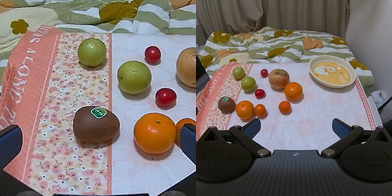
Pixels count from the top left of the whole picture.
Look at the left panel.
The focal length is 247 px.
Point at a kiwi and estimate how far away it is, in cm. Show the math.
Pixel: (96, 125)
Endpoints: (73, 126), (120, 126)
Size in the image = 120 - 73 = 47 px
Actual size ≈ 6.3 cm
Depth = focal length * actual size / size in the image = 247 * 6.3 / 47 = 33.1 cm
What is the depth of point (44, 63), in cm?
45.3
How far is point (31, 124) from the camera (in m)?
0.35
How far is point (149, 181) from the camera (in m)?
0.29
